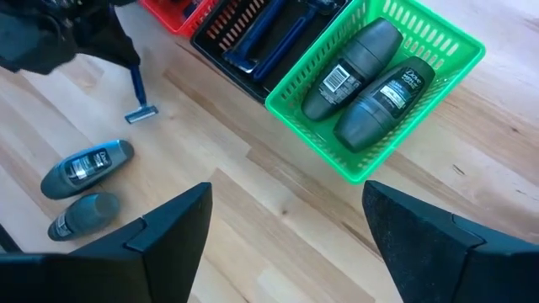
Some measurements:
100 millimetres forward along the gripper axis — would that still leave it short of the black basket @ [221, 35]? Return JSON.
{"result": true}
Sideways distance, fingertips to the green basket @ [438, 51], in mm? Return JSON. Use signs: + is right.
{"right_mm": 144}
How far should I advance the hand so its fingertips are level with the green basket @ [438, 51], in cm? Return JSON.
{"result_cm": 16.8}
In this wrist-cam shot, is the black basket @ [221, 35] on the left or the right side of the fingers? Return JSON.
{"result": "left"}
